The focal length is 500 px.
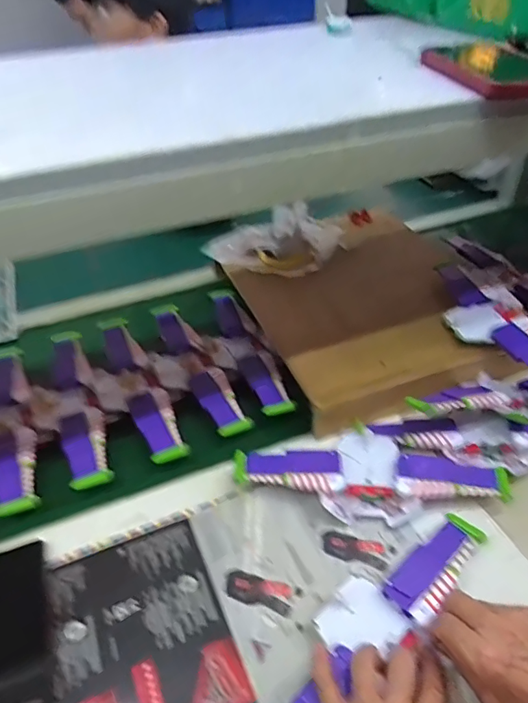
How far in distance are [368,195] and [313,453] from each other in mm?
970

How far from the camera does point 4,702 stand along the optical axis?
0.399 m

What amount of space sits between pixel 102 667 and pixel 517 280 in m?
0.796

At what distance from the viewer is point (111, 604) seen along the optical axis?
46.2 centimetres

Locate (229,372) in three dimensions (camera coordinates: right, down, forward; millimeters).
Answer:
(-47, 31, 694)

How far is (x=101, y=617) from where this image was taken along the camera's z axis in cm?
45.2

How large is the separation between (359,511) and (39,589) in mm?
331

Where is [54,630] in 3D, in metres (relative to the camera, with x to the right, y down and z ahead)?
(-0.193, 0.257, 0.446)

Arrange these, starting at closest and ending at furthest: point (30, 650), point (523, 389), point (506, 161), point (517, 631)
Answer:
point (517, 631)
point (30, 650)
point (523, 389)
point (506, 161)

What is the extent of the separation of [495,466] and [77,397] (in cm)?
52.0

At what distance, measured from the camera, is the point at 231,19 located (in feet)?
7.689

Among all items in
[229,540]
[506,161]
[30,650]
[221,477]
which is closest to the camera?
[30,650]

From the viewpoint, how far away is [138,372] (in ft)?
2.288

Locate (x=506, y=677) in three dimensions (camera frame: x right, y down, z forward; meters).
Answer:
(0.171, 0.230, 0.336)

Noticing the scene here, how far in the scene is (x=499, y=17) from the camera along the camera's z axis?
1.919 feet

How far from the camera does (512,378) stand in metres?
0.654

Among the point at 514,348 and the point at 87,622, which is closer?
the point at 87,622

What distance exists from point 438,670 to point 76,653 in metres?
0.311

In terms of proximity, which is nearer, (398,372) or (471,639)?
(471,639)

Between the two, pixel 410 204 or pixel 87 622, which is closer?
pixel 87 622

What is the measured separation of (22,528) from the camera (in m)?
0.520

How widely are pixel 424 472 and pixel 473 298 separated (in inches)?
10.89

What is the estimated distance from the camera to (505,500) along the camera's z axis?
515 millimetres
